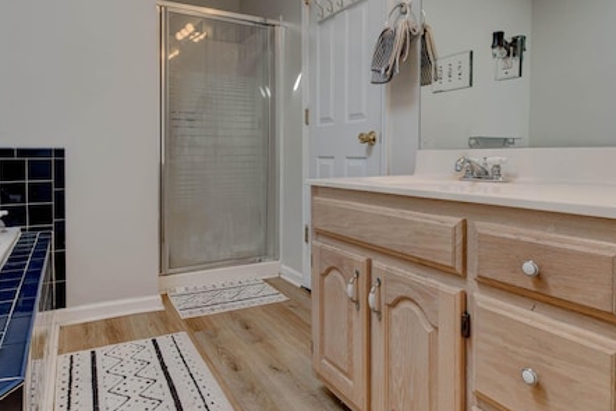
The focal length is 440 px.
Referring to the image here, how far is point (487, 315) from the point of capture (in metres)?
0.92

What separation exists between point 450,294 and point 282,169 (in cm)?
229

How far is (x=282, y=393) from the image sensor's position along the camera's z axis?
163 centimetres

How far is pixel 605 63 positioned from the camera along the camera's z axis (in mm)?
1229

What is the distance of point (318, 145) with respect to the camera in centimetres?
269

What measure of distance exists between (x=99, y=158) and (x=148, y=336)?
0.99 metres

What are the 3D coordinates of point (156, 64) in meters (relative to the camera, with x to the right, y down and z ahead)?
(-0.86, -0.80, 2.48)

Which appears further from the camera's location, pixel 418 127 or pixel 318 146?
pixel 318 146

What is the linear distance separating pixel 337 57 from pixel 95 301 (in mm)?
1901

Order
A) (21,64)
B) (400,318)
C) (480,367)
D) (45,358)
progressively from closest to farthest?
(480,367)
(400,318)
(45,358)
(21,64)

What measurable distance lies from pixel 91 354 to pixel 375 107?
174 cm

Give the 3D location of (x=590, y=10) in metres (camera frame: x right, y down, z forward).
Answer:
(0.80, -0.55, 1.26)

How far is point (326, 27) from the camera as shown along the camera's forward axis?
100 inches

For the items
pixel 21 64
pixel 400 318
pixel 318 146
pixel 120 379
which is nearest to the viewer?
pixel 400 318

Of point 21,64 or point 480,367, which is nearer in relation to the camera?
point 480,367

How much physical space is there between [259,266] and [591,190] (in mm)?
2407

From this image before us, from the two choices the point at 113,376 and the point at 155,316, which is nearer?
the point at 113,376

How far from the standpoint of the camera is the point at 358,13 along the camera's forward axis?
7.39 ft

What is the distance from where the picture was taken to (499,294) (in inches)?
35.6

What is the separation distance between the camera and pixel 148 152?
2.49 m

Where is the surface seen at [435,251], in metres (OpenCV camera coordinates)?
(0.30, 0.11, 1.04)

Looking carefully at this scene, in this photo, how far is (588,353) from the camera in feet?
2.41

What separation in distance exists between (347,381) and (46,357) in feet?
3.39
